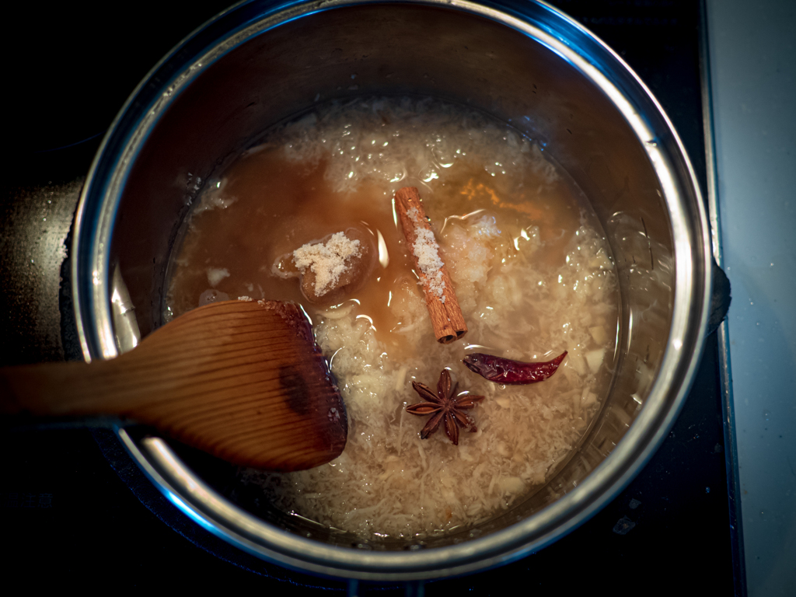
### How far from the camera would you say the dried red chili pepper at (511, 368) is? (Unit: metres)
0.219 metres from the camera.

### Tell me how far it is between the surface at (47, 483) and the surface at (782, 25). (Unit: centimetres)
approx 38.0 centimetres

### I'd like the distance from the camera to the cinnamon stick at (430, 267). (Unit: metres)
The depth is 0.221 metres.

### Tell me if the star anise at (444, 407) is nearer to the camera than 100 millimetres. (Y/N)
N

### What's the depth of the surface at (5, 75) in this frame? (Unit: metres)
0.193 metres, roughly.

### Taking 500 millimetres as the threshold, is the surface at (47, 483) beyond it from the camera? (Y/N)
N

